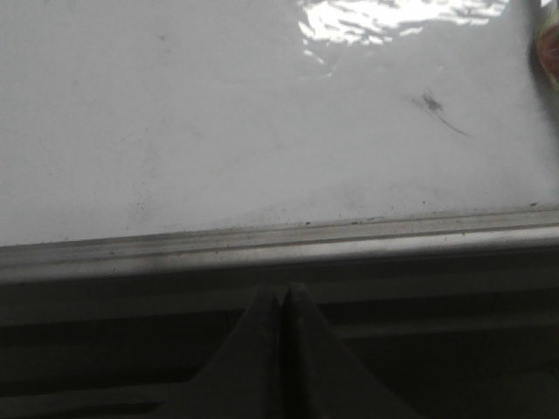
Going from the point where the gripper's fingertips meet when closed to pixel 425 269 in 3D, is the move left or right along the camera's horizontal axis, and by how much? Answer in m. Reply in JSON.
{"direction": "right", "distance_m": 0.065}

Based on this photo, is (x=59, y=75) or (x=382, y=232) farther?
(x=59, y=75)

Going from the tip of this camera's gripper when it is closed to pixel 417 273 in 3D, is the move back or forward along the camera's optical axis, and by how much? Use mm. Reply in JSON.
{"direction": "forward", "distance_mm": 76}

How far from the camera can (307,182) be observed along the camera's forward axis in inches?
8.11

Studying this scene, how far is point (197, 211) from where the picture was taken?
0.680ft

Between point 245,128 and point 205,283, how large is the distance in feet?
0.25

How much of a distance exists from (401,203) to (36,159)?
0.18 m

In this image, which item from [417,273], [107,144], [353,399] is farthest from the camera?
[107,144]

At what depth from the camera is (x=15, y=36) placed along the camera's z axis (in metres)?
0.23

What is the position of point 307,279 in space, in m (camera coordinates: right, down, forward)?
(0.012, 0.040, 0.195)

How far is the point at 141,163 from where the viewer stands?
0.704 ft

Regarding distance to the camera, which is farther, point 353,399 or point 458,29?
point 458,29

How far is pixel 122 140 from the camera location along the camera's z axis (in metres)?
0.22

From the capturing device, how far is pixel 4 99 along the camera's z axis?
227mm

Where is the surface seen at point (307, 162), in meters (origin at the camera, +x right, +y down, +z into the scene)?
(0.014, -0.014, 0.208)

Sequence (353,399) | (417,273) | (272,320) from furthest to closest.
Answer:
(417,273), (272,320), (353,399)

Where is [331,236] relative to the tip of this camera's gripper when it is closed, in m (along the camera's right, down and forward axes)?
(0.024, -0.012, 0.084)

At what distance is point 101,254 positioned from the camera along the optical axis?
203 millimetres

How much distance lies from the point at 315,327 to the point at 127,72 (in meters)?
0.19

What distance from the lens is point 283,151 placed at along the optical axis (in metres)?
0.21

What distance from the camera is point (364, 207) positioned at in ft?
0.66

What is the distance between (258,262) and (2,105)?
0.16 meters

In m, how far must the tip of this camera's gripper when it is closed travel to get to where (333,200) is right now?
0.10

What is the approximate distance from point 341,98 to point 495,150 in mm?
76

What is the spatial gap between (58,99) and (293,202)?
133 mm

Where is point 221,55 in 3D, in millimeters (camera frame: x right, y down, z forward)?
(-31, -72, 227)
